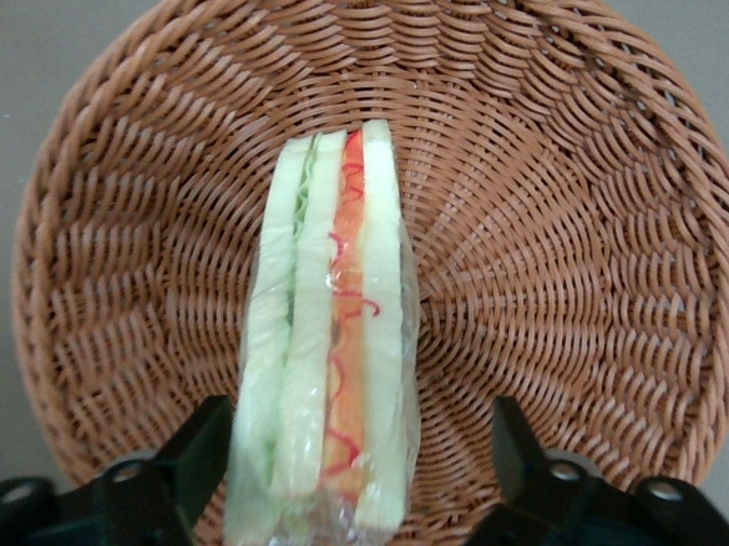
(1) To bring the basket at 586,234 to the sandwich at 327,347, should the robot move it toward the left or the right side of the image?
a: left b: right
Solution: a: left
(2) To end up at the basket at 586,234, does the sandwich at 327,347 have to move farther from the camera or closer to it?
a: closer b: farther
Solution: b: farther
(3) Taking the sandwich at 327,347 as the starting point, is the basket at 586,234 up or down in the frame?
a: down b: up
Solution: b: up
